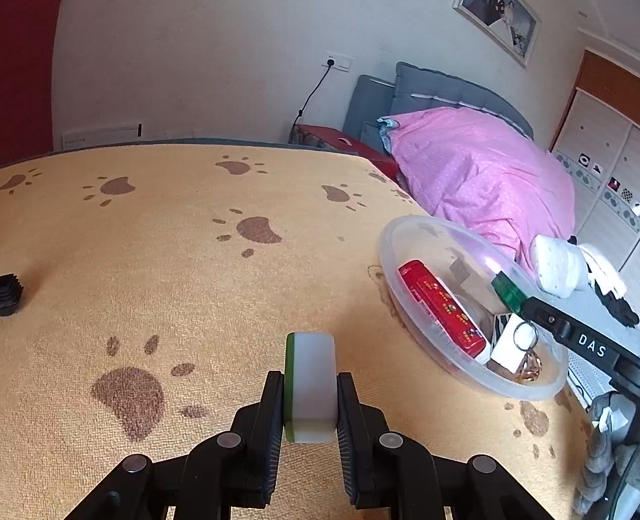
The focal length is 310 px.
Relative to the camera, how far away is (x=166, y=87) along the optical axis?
3.786 feet

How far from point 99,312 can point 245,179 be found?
23.2cm

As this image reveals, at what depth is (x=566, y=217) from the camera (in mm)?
1492

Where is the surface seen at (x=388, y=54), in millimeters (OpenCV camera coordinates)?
(405, -1222, 1514)

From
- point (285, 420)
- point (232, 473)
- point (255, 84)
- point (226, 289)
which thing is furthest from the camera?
point (255, 84)

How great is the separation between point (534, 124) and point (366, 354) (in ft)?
11.543

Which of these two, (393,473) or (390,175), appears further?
(390,175)

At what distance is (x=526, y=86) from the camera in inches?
81.14

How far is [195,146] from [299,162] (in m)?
0.151

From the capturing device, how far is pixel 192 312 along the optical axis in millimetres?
186

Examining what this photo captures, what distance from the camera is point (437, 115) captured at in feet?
4.931

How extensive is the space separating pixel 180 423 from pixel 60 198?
27.1cm

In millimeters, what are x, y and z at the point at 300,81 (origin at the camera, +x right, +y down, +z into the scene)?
(-91, -940, 1435)

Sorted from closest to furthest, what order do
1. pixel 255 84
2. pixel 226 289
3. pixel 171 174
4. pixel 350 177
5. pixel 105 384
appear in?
pixel 105 384 → pixel 226 289 → pixel 171 174 → pixel 350 177 → pixel 255 84

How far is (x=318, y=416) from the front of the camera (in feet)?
0.318

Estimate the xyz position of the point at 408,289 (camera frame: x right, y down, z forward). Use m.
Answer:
(0.069, 0.022, 0.234)

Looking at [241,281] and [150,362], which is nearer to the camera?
[150,362]

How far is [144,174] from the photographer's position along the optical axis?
30.5cm

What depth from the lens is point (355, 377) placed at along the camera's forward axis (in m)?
0.185

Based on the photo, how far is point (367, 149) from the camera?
56.47 inches

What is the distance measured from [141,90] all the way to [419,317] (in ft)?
4.958

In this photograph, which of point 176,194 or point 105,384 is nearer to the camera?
point 105,384

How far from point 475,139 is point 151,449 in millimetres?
1554
